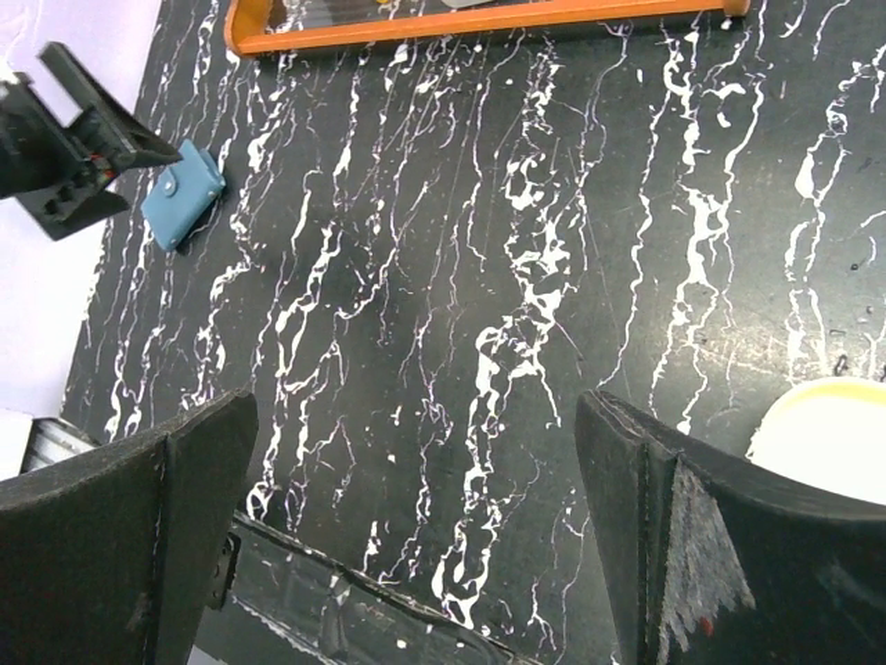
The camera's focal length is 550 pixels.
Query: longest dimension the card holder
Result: 114 millimetres
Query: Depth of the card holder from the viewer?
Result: 592 millimetres
